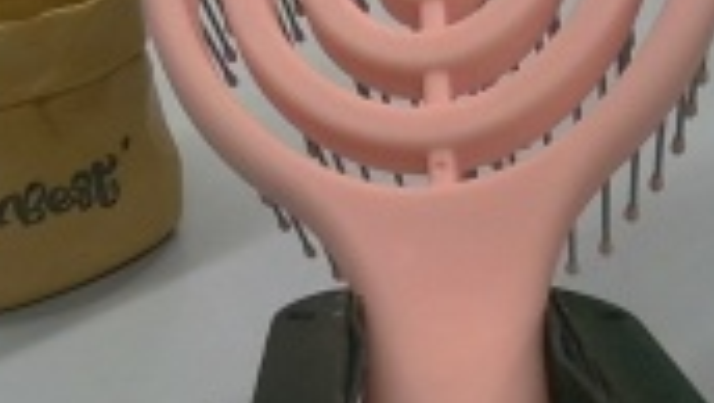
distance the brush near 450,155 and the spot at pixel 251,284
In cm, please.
About 16.4 centimeters

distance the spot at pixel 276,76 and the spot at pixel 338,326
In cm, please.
About 2.9 centimeters

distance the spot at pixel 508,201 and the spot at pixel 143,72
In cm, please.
About 16.7 centimeters

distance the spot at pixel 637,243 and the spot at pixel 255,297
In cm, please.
About 11.1 centimeters

